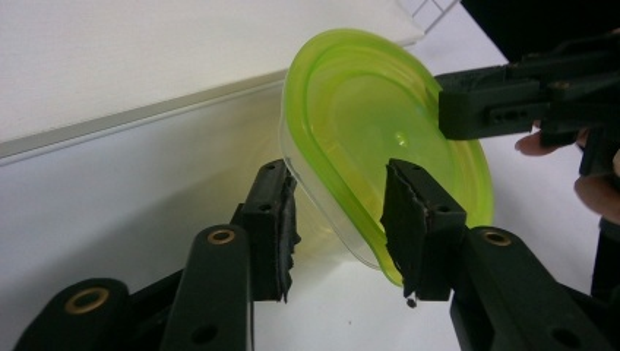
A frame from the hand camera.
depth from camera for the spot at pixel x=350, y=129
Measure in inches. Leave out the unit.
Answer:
4.3
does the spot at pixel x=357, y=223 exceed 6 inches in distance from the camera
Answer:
No
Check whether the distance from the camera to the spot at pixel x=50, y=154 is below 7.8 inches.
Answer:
Yes
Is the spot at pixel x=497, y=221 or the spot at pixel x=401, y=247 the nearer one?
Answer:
spot at pixel x=401, y=247
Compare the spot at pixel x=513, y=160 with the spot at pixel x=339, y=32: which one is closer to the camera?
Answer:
spot at pixel x=339, y=32
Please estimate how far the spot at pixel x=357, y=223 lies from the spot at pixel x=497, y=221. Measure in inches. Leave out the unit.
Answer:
8.4
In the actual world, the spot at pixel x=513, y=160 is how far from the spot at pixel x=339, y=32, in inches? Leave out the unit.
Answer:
10.7
